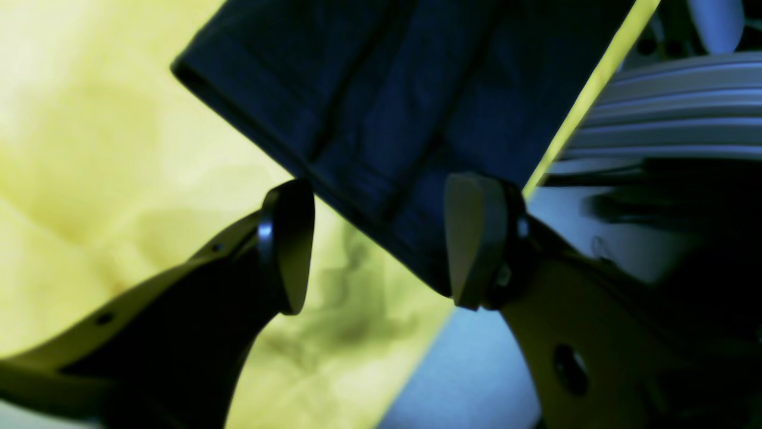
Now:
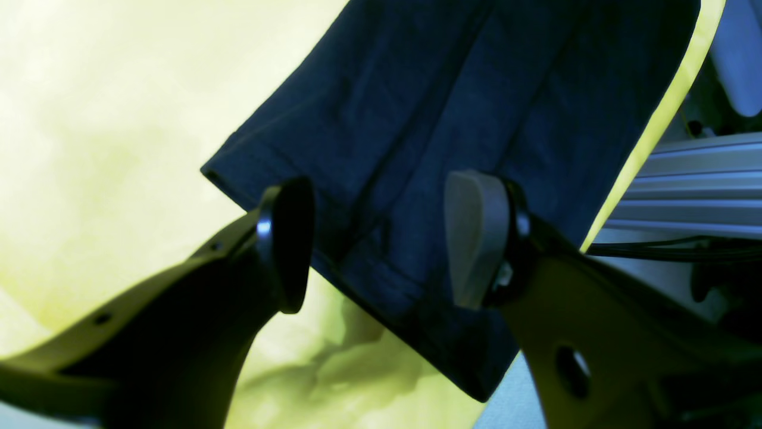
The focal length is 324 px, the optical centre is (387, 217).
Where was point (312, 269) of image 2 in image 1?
[289, 172]
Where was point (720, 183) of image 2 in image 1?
[671, 105]
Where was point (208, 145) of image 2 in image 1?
[176, 43]
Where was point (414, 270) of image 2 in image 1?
[386, 175]
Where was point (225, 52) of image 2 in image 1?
out of view
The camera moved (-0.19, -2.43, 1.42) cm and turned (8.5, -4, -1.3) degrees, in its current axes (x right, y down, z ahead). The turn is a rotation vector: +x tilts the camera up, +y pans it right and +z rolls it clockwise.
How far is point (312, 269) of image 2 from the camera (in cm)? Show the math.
Match in image 1: (289, 172)
Lens distortion: small
With the camera's turn undone = (289, 172) rotated by (-8.5, 4, 1.3) degrees = (315, 219)
Parallax in y = 219 - 269 = -50 px
Pixels from centre = 219 - 217 = 2 px
Depth = (focal length * move down - pixels from centre * move ahead) / parallax = (324 * (-2.43) - 2 * 1.42) / (-50) = (-787.32 - 2.84) / (-50) = -790.16 / (-50) = 15.8 cm
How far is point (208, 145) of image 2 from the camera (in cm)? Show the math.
Match in image 1: (176, 43)
Lens distortion: small
With the camera's turn undone = (176, 43) rotated by (-8.5, 4, 1.3) degrees = (222, 102)
Parallax in y = 102 - 145 = -43 px
Pixels from centre = 102 - 217 = -115 px
Depth = (focal length * move down - pixels from centre * move ahead) / parallax = (324 * (-2.43) - (-115) * 1.42) / (-43) = (-787.32 - (-163.3)) / (-43) = -624.02 / (-43) = 14.5 cm
